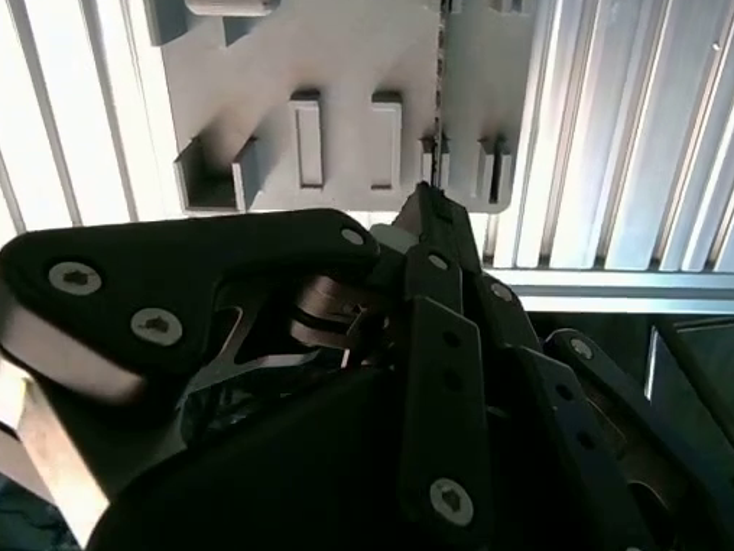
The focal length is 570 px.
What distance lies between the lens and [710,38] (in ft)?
1.021

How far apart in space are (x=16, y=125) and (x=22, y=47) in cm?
4.9

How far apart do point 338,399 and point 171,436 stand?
0.023 meters

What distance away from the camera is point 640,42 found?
31.4 centimetres

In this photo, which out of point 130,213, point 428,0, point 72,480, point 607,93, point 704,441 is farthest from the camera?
point 704,441

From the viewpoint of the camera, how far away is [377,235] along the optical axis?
13.8 cm

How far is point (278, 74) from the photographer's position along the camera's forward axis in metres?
0.329

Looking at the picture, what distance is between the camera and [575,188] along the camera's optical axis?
364mm

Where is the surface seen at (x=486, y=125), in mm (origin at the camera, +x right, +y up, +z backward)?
(72, 90, -339)

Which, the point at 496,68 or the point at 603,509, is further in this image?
the point at 496,68

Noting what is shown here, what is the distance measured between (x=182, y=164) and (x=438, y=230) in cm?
22.2

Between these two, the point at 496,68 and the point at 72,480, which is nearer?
the point at 72,480

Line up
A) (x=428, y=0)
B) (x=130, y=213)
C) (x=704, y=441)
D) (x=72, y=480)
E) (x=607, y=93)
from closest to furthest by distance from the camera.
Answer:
(x=72, y=480) → (x=428, y=0) → (x=607, y=93) → (x=130, y=213) → (x=704, y=441)

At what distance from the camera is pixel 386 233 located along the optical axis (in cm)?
14.1

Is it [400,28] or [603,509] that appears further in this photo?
[400,28]

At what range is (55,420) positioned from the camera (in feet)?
0.243

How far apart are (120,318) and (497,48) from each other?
0.294m

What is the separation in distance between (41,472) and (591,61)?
1.094 ft

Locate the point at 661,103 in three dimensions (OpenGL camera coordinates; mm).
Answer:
(177, 104, -332)

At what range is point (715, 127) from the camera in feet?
1.110

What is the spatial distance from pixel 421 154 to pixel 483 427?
0.929 ft

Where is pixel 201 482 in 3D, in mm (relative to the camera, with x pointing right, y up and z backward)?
(-18, -23, -65)

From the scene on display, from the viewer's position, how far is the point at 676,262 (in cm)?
39.1
